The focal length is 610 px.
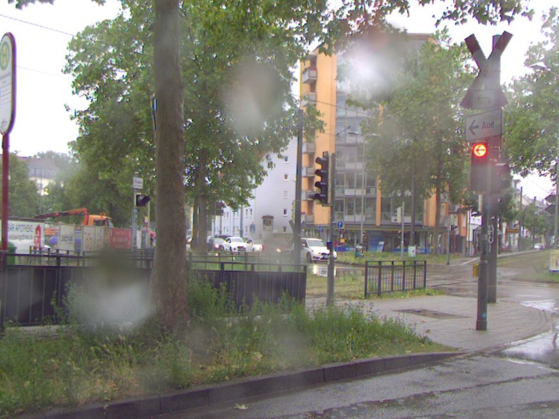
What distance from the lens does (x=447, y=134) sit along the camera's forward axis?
1114cm

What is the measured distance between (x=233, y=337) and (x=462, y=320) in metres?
5.66

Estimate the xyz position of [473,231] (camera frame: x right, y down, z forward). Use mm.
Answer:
(3390, 380, 10945)

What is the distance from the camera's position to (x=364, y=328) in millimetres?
8742

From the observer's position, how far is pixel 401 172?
5476 cm

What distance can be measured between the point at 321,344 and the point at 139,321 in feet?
7.72

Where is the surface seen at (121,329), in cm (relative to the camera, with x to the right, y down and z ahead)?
(-184, 133, 697)

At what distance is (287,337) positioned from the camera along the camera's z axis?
772 centimetres

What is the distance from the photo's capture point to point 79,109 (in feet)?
87.4

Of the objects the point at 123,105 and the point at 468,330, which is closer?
the point at 468,330

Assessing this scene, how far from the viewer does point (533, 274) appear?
26.1m

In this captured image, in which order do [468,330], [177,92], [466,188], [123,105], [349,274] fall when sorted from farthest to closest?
[123,105] > [349,274] > [466,188] > [468,330] > [177,92]

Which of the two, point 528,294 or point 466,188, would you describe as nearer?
point 466,188

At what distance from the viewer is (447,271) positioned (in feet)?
36.4

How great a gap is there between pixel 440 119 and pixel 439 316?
142 inches

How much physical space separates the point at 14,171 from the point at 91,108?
3822cm

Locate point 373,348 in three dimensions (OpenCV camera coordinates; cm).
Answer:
(121, 172, 793)

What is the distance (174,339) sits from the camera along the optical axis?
21.9 ft

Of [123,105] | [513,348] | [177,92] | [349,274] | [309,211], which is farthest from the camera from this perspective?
[309,211]

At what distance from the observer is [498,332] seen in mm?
10073

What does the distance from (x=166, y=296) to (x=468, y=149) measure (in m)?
6.46

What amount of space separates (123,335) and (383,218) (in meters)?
62.4

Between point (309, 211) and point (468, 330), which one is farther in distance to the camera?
point (309, 211)
